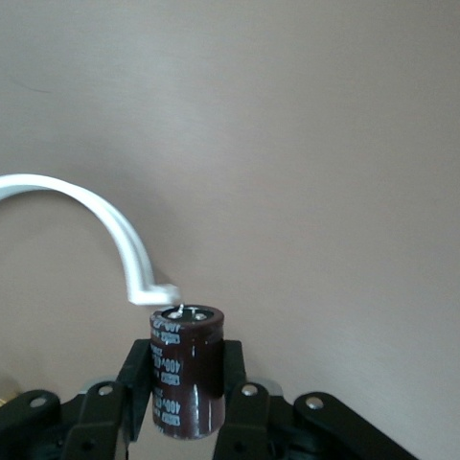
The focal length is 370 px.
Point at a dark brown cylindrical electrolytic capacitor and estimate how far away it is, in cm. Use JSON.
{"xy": [185, 370], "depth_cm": 13.5}
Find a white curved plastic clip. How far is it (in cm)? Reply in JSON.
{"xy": [31, 182], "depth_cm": 25.0}
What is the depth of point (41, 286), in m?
0.268
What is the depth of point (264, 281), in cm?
26.2
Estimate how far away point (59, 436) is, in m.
0.106
